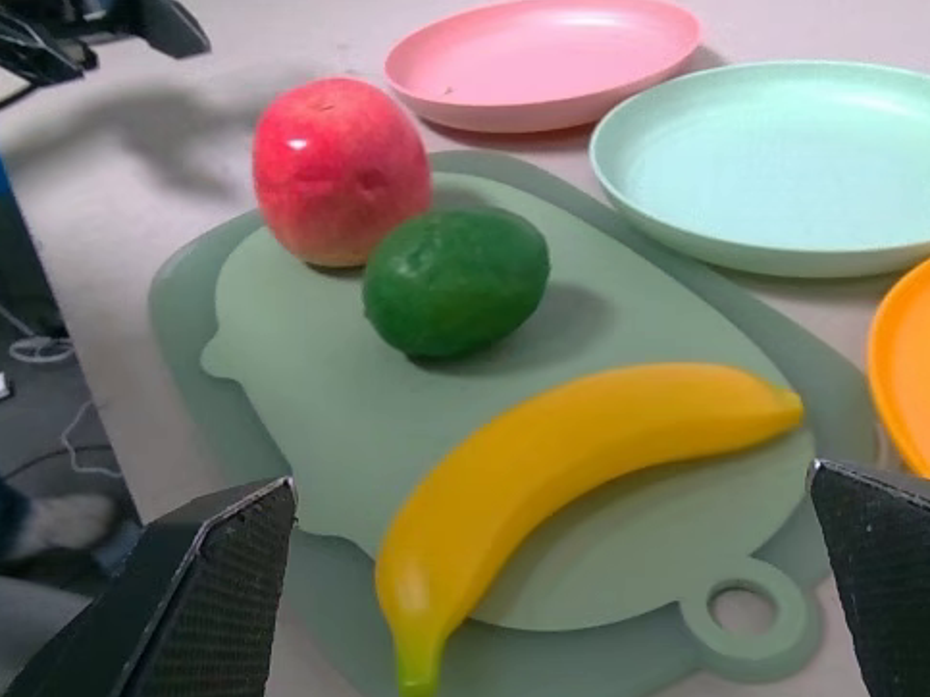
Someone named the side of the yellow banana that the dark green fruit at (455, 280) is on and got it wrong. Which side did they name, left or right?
right
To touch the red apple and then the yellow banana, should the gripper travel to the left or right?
right
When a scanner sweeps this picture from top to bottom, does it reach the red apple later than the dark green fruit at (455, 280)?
no
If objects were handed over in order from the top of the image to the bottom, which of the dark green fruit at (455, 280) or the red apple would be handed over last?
the dark green fruit
